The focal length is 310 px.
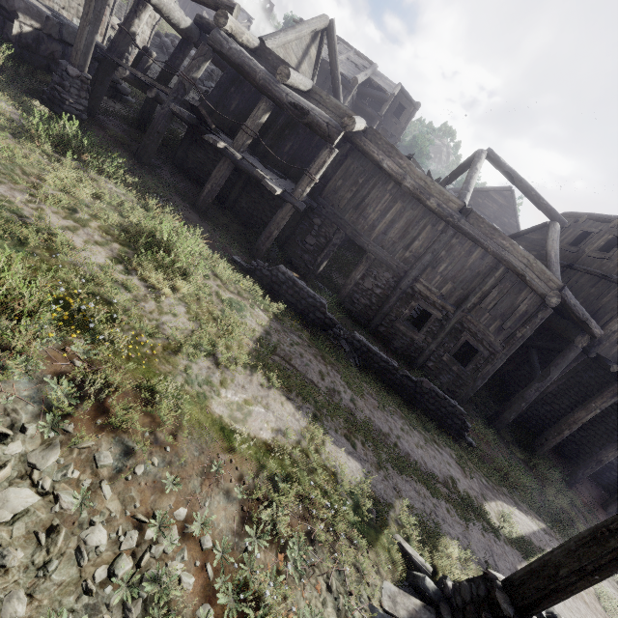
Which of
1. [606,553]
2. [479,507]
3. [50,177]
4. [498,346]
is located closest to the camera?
[606,553]

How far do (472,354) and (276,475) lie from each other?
1084 centimetres

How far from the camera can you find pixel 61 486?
285cm

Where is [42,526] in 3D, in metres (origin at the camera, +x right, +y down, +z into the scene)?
(-2.22, 1.82, 2.58)

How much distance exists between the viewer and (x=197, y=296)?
623 centimetres

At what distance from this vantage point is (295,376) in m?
6.52

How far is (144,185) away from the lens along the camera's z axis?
8.77 meters

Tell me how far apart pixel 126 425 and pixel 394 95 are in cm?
2827

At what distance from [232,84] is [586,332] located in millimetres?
15885

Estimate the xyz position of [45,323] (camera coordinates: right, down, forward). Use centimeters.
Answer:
(-329, 18, 386)

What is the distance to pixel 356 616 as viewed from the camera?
12.2 ft

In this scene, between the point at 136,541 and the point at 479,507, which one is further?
the point at 479,507

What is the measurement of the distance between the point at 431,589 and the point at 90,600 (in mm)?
4257

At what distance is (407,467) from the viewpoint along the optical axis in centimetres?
660

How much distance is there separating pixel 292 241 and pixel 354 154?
385 centimetres

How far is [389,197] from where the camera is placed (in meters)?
11.2

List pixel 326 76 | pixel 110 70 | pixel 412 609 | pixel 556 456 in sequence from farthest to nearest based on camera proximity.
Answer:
pixel 326 76 > pixel 556 456 > pixel 110 70 > pixel 412 609

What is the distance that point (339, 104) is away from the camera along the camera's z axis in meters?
10.6

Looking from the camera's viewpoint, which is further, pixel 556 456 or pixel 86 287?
pixel 556 456

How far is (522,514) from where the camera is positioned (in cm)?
851

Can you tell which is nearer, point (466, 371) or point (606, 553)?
point (606, 553)

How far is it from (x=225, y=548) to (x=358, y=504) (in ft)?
8.14

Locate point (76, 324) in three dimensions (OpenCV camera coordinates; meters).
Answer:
(-3.11, 0.21, 4.14)
